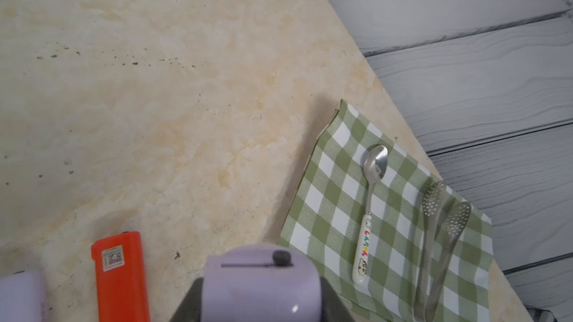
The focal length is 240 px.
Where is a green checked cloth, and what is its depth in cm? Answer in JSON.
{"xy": [321, 225], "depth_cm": 28.7}
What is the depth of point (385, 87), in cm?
47.7
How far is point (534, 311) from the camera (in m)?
0.412
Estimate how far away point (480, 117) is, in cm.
38.4
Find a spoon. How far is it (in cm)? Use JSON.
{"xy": [374, 164], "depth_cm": 33.0}
